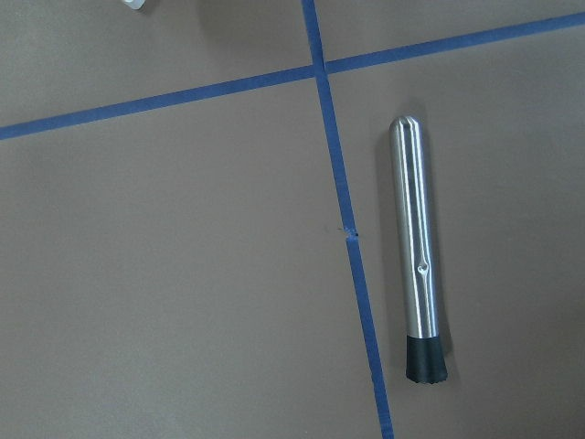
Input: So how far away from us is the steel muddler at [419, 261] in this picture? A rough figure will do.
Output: 33 cm
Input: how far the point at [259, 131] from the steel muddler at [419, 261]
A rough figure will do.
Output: 16 cm
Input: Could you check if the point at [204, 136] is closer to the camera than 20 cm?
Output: no
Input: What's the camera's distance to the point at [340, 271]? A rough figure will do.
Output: 35 cm
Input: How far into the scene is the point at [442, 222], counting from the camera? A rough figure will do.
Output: 35 cm
